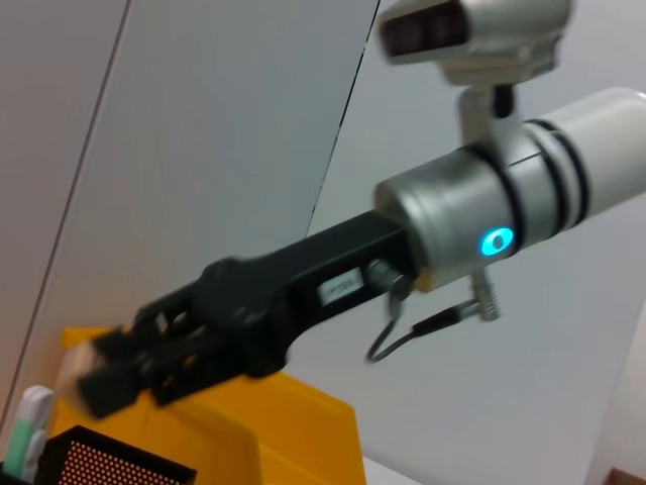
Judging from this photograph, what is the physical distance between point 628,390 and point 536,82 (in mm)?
2102

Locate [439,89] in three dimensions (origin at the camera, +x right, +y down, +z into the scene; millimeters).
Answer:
(153, -194, 769)

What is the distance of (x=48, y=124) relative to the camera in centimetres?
40.2

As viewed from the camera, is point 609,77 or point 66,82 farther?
point 609,77

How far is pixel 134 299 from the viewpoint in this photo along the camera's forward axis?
537 mm

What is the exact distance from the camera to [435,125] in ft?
2.522

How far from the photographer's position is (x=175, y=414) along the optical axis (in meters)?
0.407

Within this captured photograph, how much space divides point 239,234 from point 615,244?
16.51 inches

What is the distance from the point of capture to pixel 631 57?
699 mm

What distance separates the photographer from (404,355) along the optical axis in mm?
773

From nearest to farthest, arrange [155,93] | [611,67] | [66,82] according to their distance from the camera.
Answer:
[66,82]
[155,93]
[611,67]

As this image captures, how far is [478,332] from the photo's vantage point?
0.742 meters

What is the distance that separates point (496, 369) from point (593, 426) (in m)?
0.119

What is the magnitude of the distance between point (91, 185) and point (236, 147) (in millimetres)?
183

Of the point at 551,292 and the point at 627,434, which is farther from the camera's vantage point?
the point at 627,434

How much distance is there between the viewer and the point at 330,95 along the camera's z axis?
756 mm

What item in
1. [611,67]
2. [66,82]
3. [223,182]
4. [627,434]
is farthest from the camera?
[627,434]

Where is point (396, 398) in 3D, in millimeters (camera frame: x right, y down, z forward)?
(100, 193, 774)

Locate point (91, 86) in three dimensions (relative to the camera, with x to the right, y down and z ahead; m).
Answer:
(-0.153, -0.108, 0.422)

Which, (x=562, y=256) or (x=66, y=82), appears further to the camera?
(x=562, y=256)

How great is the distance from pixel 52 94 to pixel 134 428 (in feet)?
0.748

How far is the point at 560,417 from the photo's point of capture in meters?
0.710

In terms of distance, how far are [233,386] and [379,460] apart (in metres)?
0.317
